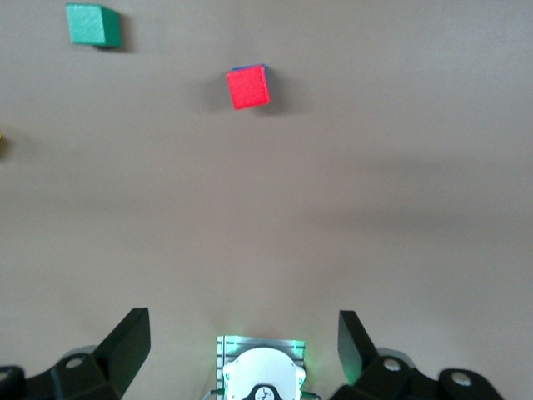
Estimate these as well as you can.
Operator: The distance from the gripper fingertips to the red block is what? (in m) Round it.
Robot: 0.36 metres
